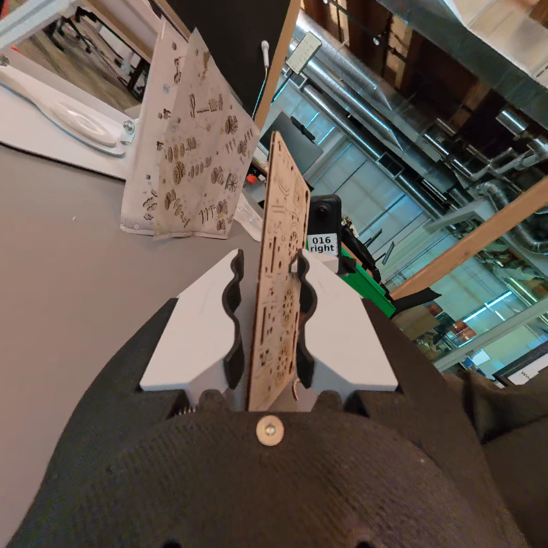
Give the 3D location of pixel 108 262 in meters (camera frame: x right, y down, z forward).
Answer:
(-0.124, -0.009, 0.173)

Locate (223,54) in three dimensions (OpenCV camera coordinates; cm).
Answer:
(-5.3, -23.0, 24.1)

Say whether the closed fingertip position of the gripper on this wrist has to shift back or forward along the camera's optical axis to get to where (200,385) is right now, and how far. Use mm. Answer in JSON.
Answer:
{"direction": "back", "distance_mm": 89}

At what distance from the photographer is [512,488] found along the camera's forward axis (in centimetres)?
23.1

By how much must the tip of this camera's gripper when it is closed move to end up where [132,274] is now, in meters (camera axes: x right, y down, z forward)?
(-0.111, 0.015, 0.028)

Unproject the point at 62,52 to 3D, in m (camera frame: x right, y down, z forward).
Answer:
(-2.406, -2.520, 2.618)

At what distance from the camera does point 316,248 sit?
12.38 inches

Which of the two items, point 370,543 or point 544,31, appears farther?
point 544,31

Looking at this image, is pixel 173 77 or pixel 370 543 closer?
pixel 370 543

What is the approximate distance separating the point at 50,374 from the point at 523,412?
1.520 ft

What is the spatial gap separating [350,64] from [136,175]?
5550 millimetres

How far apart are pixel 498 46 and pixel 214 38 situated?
2856 millimetres

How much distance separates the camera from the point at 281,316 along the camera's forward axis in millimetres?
153

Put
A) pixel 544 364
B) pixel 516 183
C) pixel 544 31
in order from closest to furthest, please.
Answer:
pixel 544 364, pixel 544 31, pixel 516 183

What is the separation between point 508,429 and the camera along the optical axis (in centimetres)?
28.4

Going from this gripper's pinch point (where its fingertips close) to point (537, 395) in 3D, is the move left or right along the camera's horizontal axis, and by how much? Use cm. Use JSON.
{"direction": "right", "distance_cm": 32.7}

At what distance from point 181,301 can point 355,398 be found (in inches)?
2.76

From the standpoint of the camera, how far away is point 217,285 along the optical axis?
0.101m

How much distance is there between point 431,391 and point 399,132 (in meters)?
5.811

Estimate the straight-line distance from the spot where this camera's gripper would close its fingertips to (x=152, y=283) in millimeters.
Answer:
108

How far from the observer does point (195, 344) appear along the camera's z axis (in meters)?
0.074

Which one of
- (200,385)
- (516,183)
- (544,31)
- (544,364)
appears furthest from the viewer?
(516,183)

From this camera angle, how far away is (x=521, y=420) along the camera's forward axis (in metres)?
0.280

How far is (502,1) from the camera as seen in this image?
1.773 m

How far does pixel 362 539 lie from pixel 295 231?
0.516 feet

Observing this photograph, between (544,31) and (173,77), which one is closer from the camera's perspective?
(173,77)

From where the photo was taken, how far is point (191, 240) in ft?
0.935
